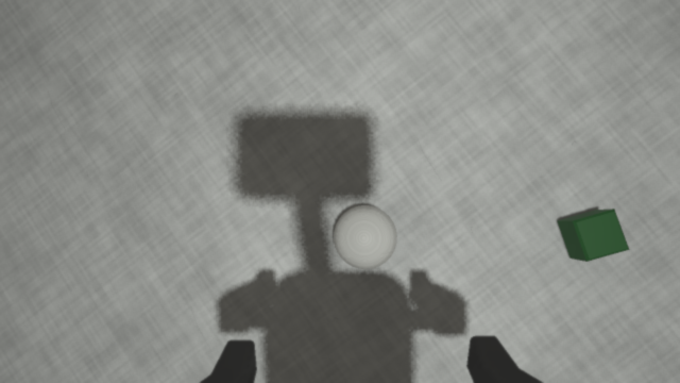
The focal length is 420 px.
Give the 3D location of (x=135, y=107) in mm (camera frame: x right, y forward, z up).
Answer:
(-161, 328, 66)

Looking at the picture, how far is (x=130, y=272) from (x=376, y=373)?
20.0 cm

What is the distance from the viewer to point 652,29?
293mm

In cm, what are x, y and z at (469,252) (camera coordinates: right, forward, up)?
(9.1, 29.4, -4.3)

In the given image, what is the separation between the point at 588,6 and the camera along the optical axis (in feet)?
0.979

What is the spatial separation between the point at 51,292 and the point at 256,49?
0.810 feet

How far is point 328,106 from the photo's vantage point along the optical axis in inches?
12.29

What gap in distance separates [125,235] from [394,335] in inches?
8.53

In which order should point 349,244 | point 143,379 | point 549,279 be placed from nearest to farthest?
point 349,244, point 549,279, point 143,379

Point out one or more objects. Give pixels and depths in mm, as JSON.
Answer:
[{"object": "cube", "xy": [593, 235], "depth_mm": 261}, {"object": "ball", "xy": [364, 237], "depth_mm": 260}]

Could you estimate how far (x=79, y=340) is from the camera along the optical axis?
1.045 feet

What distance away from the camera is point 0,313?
327 millimetres

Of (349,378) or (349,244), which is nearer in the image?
(349,244)

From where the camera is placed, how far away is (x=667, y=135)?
0.287 meters

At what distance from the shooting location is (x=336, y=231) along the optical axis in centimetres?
27.4

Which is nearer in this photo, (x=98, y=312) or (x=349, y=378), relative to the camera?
(x=349, y=378)

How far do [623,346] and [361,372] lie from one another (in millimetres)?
177

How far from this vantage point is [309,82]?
315mm
